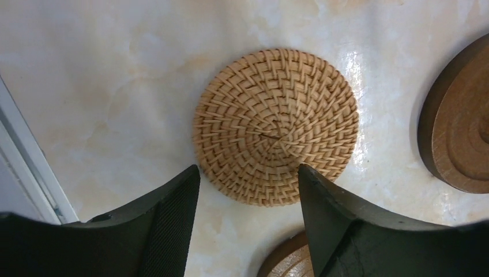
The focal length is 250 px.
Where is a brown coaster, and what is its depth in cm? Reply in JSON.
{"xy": [275, 119], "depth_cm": 14.1}
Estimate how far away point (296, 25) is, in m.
0.132
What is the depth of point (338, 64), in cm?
14.1
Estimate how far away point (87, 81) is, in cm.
12.9
